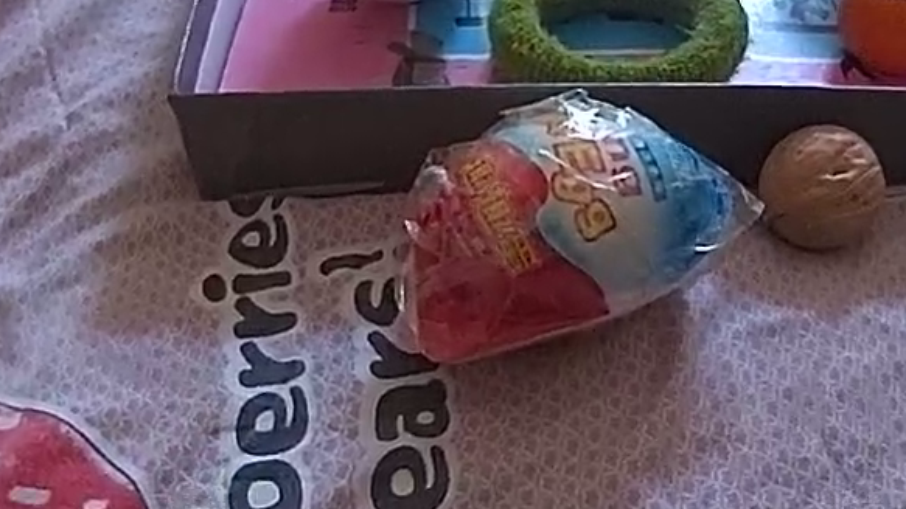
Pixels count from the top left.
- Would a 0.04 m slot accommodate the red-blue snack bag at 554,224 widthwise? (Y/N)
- N.
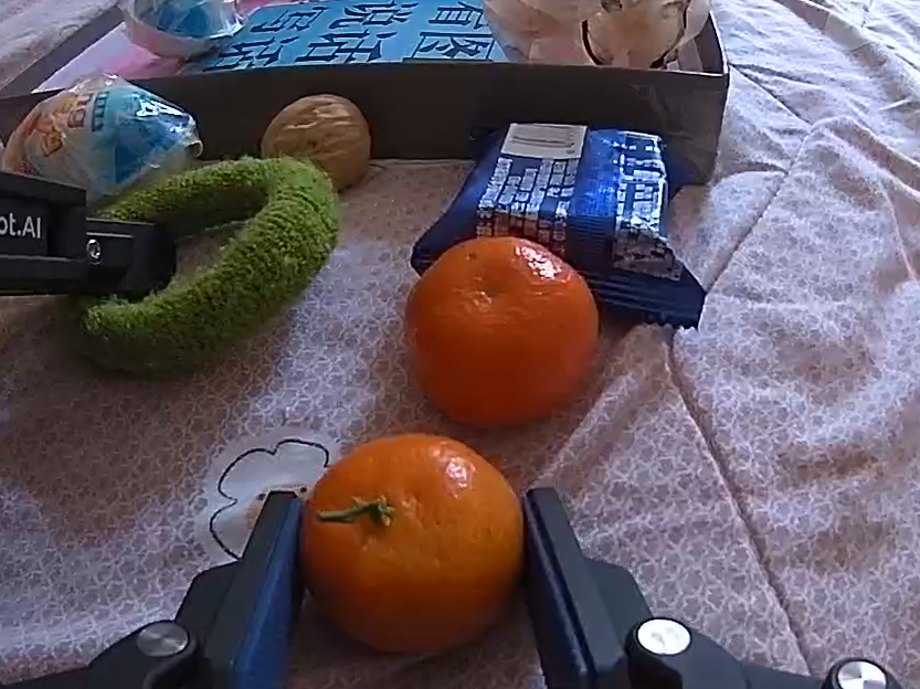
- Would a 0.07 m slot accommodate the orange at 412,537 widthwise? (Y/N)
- Y.
